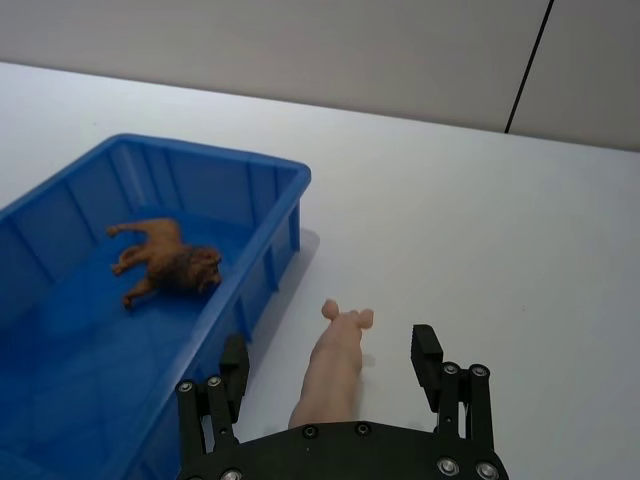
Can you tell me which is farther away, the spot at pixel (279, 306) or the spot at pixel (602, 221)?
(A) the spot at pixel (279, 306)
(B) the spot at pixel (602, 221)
B
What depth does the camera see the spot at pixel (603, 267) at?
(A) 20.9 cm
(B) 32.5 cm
B
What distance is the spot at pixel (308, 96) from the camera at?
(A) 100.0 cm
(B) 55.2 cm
B
